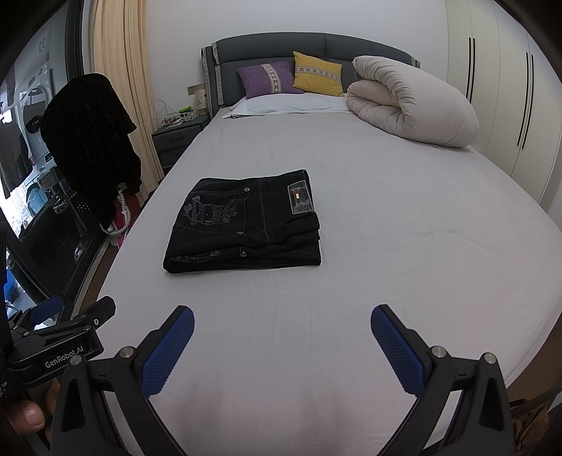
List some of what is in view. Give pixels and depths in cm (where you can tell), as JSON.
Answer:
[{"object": "dark grey headboard", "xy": [281, 47]}, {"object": "beige curtain", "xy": [119, 81]}, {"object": "white wardrobe doors", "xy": [495, 76]}, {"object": "pale grey sheet", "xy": [386, 246], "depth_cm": 34.9}]

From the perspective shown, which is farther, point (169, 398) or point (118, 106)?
point (118, 106)

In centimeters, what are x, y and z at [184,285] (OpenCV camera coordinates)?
(-15.1, 7.1, 31.2)

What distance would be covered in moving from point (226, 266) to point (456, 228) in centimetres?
49.4

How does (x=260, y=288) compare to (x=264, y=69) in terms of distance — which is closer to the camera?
(x=260, y=288)

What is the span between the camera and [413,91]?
0.63 meters

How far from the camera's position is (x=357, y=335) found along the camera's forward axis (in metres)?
0.24

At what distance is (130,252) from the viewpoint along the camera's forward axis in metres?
0.37

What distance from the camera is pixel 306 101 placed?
121.2 cm

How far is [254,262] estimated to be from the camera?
0.33m

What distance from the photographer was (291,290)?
0.30 m

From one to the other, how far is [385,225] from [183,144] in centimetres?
170.0

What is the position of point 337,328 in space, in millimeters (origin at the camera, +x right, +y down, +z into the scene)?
(71, 112, 252)

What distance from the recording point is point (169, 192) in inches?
21.42

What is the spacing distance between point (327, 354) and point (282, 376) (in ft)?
0.20

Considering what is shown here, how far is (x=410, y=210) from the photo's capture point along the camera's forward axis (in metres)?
0.42

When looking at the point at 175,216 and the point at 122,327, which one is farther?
the point at 175,216

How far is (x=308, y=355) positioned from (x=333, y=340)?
3.6 cm
